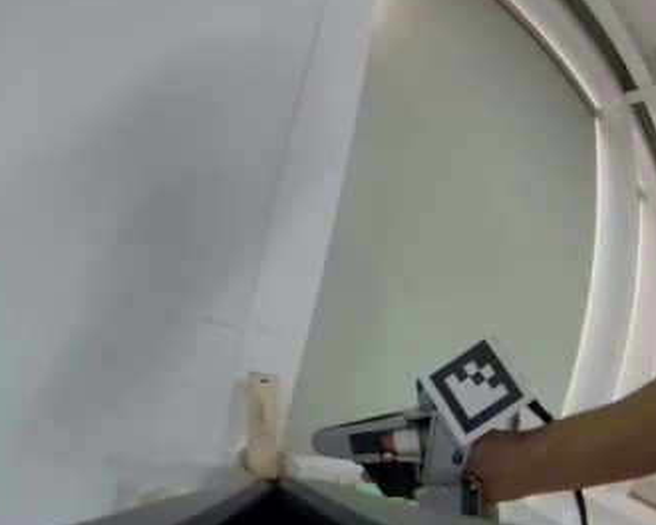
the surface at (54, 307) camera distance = 28 centimeters
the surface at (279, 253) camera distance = 41 centimeters
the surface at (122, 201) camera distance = 33 centimeters
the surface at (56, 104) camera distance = 30 centimeters
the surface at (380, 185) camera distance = 70 centimeters
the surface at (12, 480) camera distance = 20 centimeters
